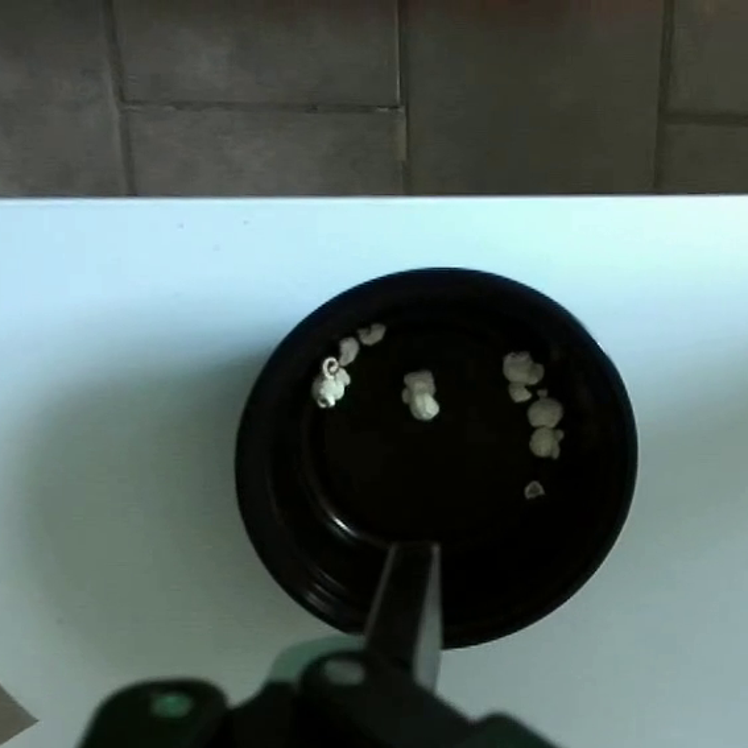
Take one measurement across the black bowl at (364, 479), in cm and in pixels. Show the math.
Real span ≈ 17.7 cm
Opposite edges: (238, 426), (634, 483)
Apparent span = sqrt((634 - 238)^2 + (483 - 426)^2) = 400 px
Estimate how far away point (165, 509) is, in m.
0.470
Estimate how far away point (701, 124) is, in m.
1.151
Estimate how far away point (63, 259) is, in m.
0.423
